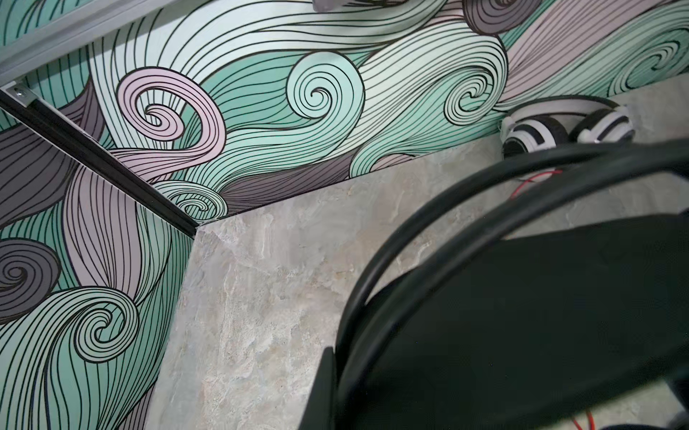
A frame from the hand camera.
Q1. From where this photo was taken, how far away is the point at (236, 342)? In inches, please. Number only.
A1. 17.3

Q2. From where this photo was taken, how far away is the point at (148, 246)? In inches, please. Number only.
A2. 21.6

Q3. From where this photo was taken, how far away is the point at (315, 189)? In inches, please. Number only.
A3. 24.2

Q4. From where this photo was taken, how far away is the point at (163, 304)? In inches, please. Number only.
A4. 21.6

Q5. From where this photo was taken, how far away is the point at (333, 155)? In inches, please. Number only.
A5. 21.6

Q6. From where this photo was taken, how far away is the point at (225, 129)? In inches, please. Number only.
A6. 18.9

